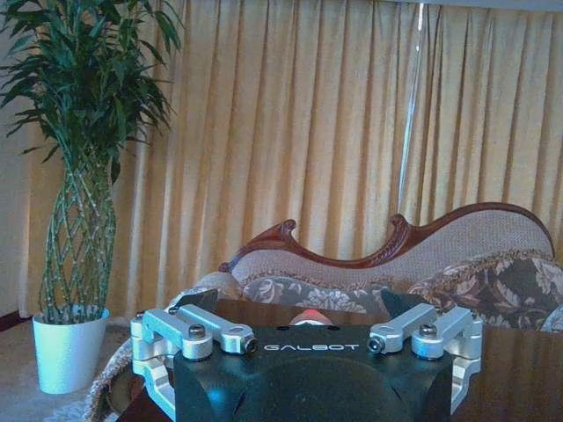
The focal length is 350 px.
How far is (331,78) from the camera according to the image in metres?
2.268

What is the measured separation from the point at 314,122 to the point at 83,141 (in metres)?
1.351

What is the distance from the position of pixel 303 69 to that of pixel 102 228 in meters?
1.560

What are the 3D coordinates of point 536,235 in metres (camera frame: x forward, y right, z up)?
(1.712, 1.260, -0.100)

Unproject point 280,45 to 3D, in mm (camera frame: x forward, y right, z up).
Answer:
(2275, -21, 1122)

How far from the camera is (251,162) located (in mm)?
2309

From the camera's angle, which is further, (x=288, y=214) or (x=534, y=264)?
(x=288, y=214)

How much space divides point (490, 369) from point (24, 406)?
1892mm

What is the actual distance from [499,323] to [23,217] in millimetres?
2825

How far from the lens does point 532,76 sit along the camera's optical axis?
2253mm

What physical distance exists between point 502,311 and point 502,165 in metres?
1.233

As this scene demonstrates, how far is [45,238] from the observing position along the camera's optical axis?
7.590 ft

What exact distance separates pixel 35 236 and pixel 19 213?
17.8cm

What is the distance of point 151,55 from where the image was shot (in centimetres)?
226.4

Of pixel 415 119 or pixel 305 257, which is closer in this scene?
pixel 305 257

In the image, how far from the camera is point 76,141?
1.611 meters

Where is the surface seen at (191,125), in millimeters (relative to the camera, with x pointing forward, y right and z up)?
(2308, -614, 601)

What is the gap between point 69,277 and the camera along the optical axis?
179.6 cm

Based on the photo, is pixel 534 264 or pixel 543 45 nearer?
pixel 534 264

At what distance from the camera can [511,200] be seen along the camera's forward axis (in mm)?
2224

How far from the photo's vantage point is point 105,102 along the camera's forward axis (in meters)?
1.605

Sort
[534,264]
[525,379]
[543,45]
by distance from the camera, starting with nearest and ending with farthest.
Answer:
1. [525,379]
2. [534,264]
3. [543,45]

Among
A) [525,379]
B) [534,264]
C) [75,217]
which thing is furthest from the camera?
[75,217]
